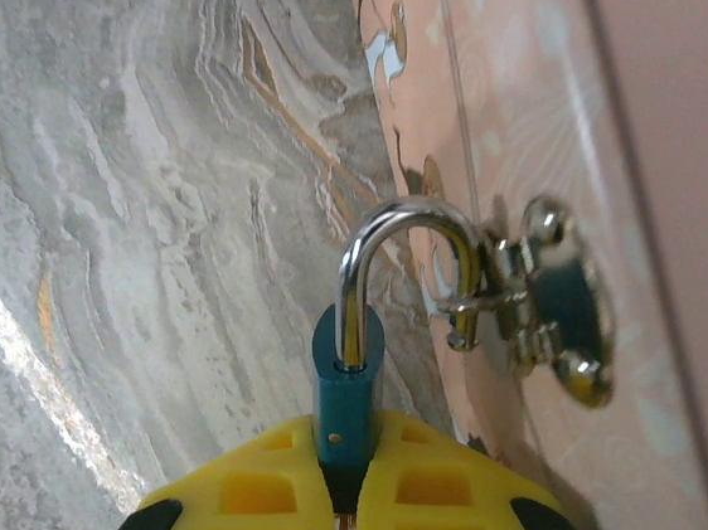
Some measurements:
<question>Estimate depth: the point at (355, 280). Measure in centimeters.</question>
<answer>Approximately 6.9 centimeters.</answer>
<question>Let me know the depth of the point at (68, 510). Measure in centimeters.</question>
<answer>Approximately 11.5 centimeters.</answer>
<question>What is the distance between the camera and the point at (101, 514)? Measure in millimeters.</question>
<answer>Approximately 116 millimeters.</answer>
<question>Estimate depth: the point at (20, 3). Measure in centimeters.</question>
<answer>Approximately 12.0 centimeters.</answer>
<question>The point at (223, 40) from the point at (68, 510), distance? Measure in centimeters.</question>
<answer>Approximately 12.2 centimeters.</answer>
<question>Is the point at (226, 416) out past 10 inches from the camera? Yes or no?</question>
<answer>No.</answer>
